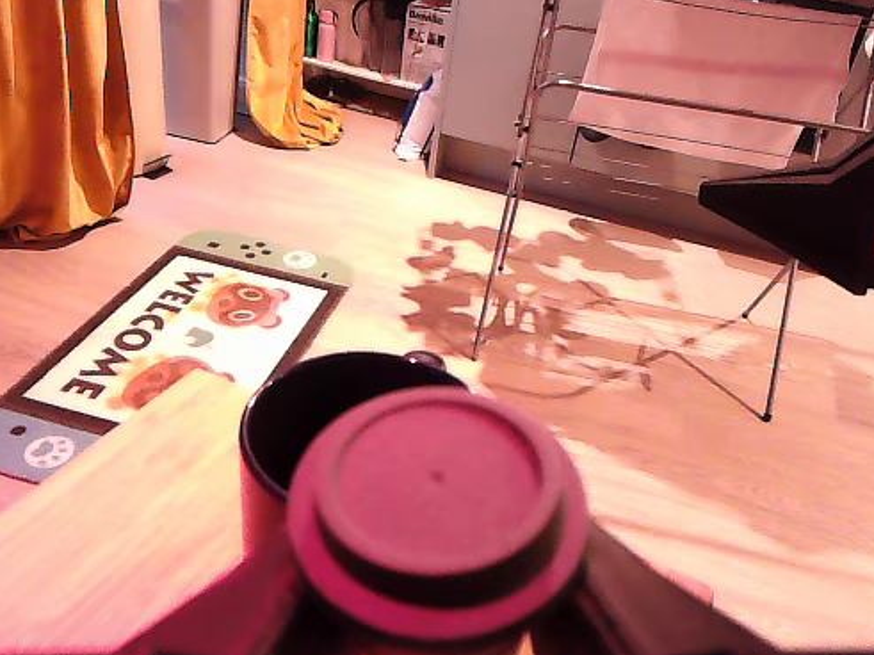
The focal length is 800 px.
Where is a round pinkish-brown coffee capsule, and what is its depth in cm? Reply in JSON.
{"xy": [435, 508], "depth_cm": 8.7}
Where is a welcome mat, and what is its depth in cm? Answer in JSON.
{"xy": [157, 351], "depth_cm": 163.4}
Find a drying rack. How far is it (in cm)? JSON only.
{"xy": [682, 102], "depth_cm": 155.9}
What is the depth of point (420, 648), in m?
0.083
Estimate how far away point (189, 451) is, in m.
0.371
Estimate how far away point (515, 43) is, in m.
2.232
